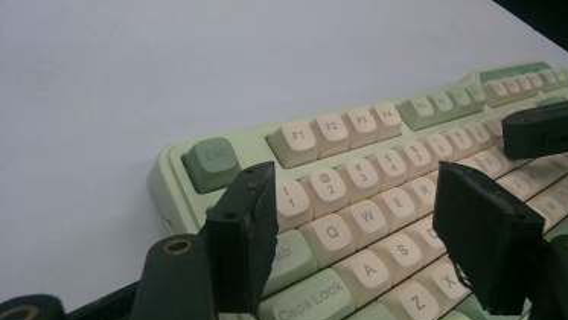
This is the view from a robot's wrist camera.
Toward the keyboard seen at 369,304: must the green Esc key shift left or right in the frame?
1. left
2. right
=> 2.
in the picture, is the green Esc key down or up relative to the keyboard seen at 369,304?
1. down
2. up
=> 2.
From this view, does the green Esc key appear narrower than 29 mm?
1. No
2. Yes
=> 2.
